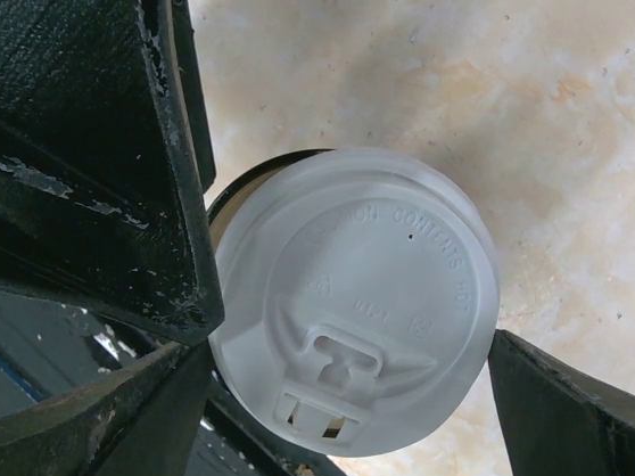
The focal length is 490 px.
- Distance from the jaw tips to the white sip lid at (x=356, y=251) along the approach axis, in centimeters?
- The white sip lid at (x=356, y=251): 0.8 cm.
